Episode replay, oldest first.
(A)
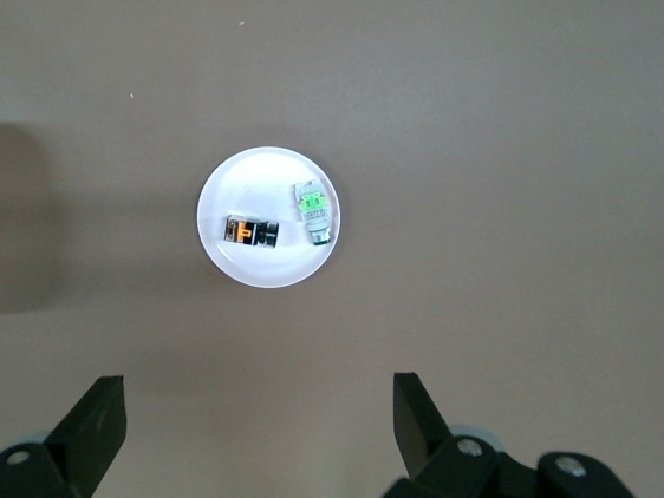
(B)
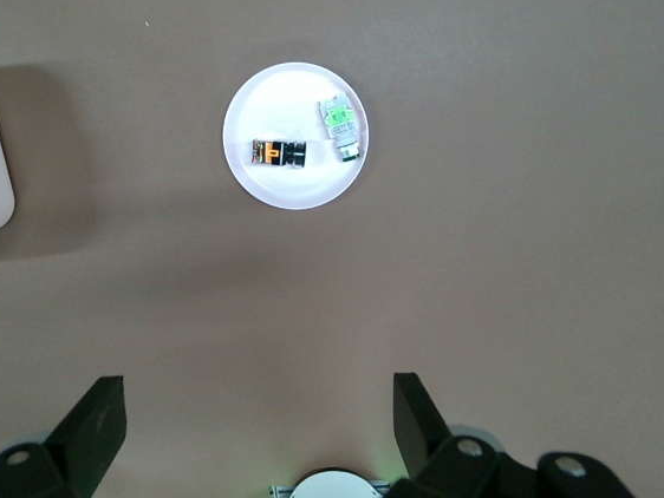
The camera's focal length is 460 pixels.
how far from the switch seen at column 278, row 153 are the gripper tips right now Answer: About 42.5 cm.
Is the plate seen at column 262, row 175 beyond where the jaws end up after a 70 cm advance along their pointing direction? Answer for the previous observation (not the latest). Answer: Nope.
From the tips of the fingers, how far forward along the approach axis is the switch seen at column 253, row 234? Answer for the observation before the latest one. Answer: About 41.3 cm.
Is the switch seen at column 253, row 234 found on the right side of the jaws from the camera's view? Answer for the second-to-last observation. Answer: Nope.
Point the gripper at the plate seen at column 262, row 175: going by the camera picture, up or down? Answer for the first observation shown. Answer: Up.
